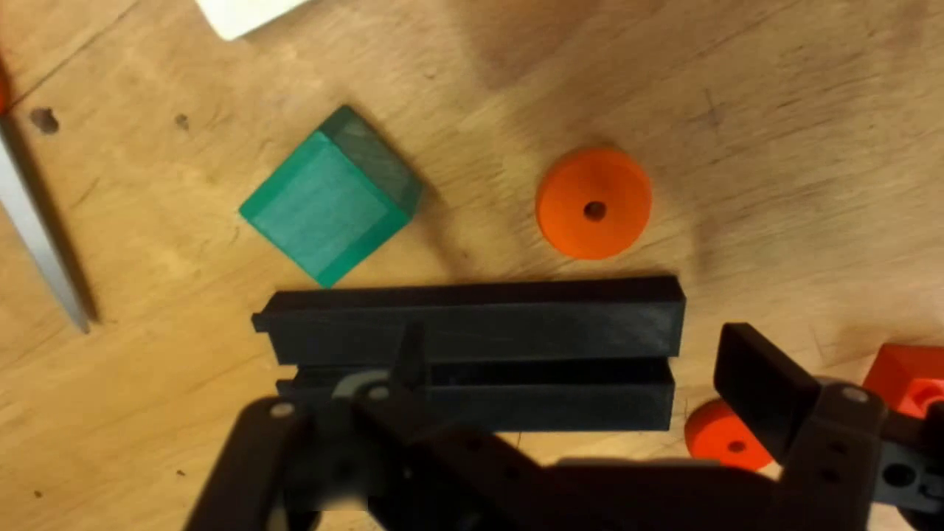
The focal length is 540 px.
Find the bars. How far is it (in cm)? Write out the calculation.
Location: (553, 328)
Edges: (275, 355), (679, 353)
Span in pixels = √((679 − 275)² + (355 − 353)²) = 404 px
True span ≈ 14.6 cm
Depth = focal length × true span ÷ span in pixels = 540 × 14.6 ÷ 404 = 19.5 cm
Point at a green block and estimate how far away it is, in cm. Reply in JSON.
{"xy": [332, 199], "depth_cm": 15.4}
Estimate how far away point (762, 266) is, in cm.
18.4
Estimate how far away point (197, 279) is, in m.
0.208
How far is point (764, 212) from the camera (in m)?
0.174
